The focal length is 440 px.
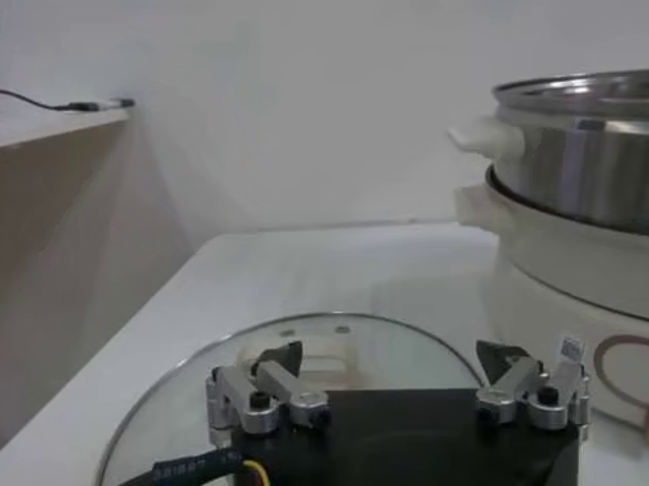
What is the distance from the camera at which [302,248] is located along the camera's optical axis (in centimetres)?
64.0

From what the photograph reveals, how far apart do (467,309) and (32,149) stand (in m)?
0.704

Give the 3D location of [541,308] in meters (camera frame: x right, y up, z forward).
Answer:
(0.161, -0.049, 0.307)

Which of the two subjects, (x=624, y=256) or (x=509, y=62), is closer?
(x=624, y=256)

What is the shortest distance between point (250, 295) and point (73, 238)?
1.397 ft

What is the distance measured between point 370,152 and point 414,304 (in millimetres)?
284

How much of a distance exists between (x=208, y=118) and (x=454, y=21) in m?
0.381

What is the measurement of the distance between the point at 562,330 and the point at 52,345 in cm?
90.8

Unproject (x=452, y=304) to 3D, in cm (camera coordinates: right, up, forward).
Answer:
(13.8, -6.6, 45.5)

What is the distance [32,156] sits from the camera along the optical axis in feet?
2.402

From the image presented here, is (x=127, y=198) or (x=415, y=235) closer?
(x=415, y=235)

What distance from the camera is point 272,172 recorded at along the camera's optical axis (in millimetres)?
693

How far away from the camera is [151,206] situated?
0.740m

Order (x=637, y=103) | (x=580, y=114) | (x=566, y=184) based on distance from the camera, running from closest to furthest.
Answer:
(x=637, y=103) < (x=580, y=114) < (x=566, y=184)

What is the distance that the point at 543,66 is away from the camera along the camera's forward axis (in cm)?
57.9

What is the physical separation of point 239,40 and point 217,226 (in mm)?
287

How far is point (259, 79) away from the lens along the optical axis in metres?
0.644

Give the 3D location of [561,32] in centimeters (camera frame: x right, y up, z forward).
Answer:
(32.2, 28.7, 56.0)

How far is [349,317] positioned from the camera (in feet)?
1.474

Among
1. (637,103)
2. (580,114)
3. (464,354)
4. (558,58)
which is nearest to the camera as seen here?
(637,103)

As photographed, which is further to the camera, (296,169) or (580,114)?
(296,169)

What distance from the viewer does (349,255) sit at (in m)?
0.601

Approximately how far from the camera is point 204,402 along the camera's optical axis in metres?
0.365
